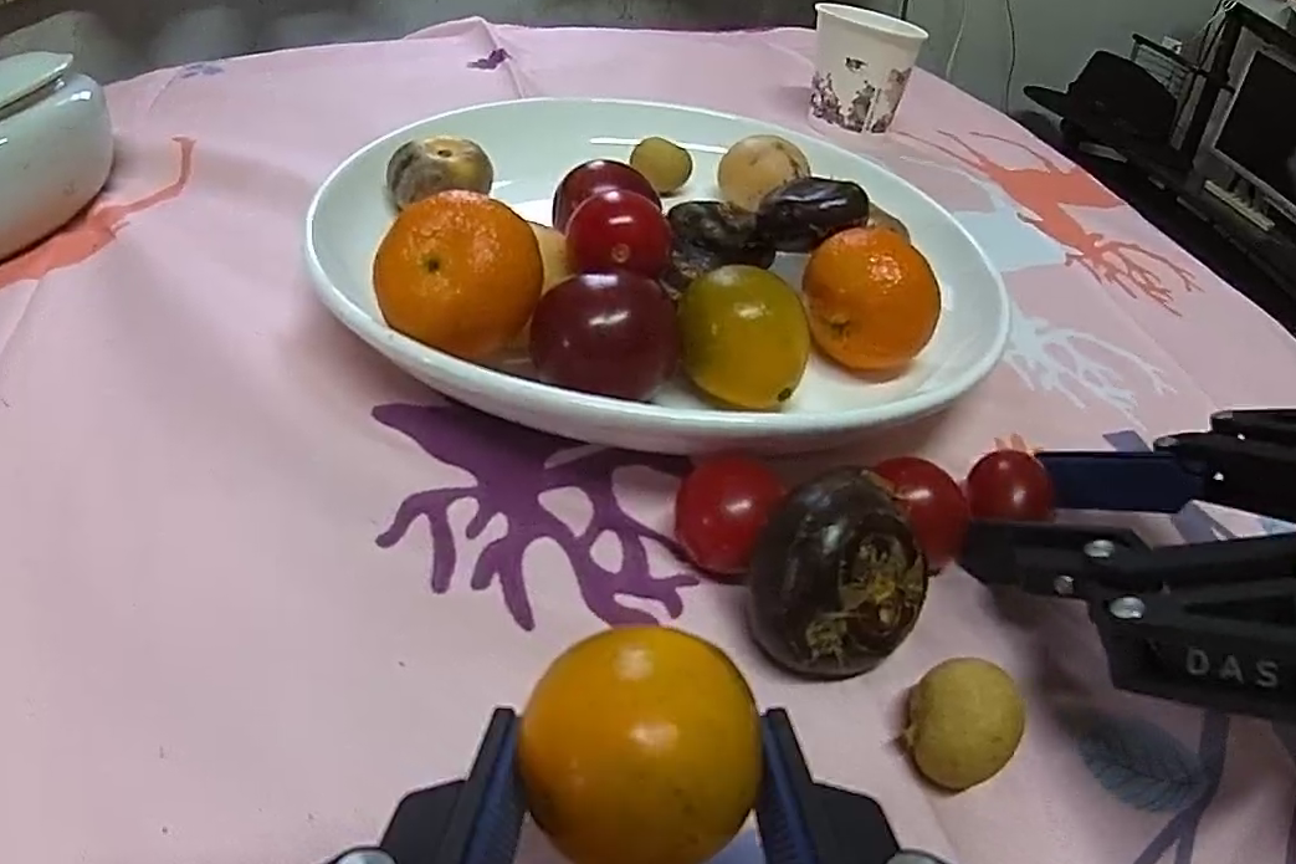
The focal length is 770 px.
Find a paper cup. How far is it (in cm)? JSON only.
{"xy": [867, 67], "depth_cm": 38.4}
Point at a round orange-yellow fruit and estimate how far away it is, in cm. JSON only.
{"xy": [639, 751], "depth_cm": 9.6}
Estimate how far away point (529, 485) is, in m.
0.196
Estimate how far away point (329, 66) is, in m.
0.426
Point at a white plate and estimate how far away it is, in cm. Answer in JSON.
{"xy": [885, 420], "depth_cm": 18.4}
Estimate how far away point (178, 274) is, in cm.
24.7
